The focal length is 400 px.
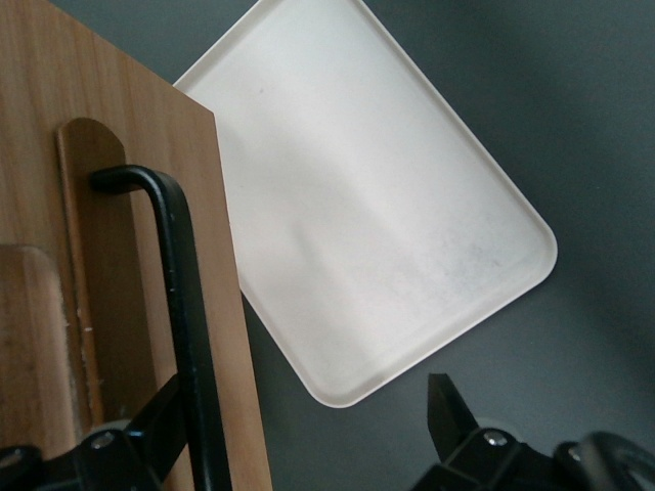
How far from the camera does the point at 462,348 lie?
36.0 centimetres

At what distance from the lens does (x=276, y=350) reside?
40.7cm

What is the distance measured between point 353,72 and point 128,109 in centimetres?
26.0

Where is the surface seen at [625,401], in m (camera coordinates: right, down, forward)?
(0.246, 0.131, 0.328)

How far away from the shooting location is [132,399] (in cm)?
14.2

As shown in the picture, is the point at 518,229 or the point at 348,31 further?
the point at 348,31

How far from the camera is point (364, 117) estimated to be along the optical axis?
380mm

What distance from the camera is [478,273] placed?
35.5 cm

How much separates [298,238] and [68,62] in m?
0.266

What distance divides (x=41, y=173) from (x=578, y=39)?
1.299 feet

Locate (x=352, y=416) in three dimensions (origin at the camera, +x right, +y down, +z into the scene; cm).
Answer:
(2.0, 16.9, 38.7)

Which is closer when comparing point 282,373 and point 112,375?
point 112,375

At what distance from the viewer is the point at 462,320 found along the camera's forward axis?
35.9cm

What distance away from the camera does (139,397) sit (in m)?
0.146

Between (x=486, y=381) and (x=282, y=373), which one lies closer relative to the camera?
(x=486, y=381)

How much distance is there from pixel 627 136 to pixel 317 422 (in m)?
0.382

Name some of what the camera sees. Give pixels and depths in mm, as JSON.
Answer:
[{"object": "tray", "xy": [378, 204], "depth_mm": 378}, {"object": "handle bar", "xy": [185, 307], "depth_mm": 127}]

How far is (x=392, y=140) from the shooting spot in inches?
14.69
